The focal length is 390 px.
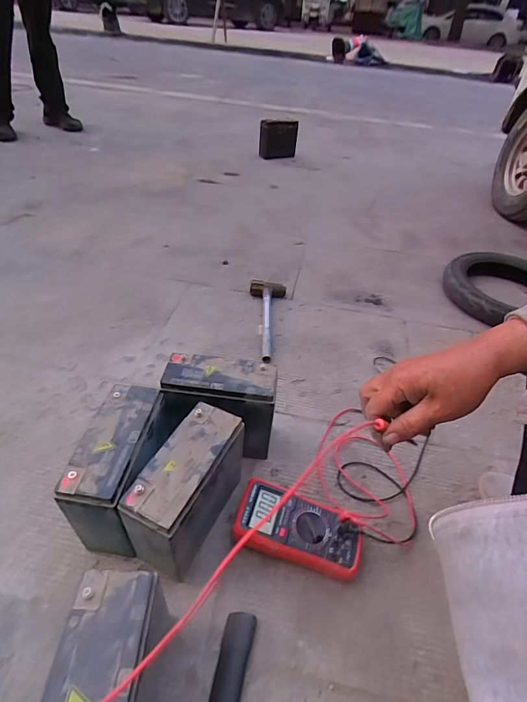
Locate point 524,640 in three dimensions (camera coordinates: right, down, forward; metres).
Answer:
(0.118, 0.131, 0.176)

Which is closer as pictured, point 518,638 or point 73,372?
point 518,638

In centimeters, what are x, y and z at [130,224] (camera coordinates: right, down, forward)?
(-47.9, -45.6, 138.9)

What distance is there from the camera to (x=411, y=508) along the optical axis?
637mm

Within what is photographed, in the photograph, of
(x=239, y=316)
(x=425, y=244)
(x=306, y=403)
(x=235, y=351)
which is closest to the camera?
(x=306, y=403)

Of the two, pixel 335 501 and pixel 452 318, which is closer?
pixel 335 501

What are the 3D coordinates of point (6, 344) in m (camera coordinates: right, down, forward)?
(-0.566, -0.015, 0.851)

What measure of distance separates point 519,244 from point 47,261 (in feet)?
5.562

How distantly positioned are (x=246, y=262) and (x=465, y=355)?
36.16 inches

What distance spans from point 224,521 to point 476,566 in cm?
44.1

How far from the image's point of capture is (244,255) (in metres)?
1.209

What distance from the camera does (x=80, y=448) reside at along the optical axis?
19.03 inches

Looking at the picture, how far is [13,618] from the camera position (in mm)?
489

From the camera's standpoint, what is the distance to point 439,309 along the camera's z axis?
1097 millimetres

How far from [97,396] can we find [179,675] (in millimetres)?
478

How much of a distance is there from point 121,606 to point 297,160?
2317 mm

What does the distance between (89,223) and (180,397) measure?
1.040m

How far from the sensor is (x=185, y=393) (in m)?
0.582

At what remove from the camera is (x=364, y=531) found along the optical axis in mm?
558

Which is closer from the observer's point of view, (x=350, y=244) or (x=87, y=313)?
(x=87, y=313)

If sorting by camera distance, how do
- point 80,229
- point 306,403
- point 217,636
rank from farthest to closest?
point 80,229 → point 306,403 → point 217,636

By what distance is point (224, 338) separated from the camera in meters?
0.924

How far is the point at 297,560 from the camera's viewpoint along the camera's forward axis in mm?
553
